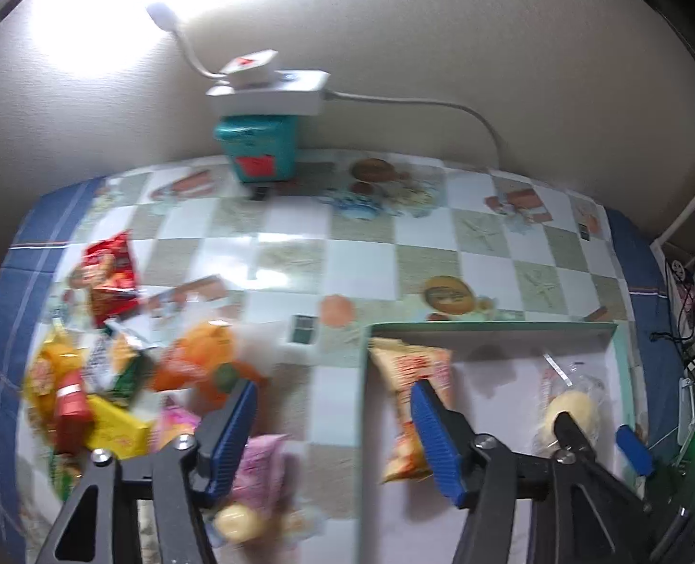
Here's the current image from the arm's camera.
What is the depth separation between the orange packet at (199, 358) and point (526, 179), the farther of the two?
16.3 centimeters.
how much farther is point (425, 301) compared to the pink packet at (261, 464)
9.6 centimeters.
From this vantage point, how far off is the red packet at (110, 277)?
23.3 centimeters.
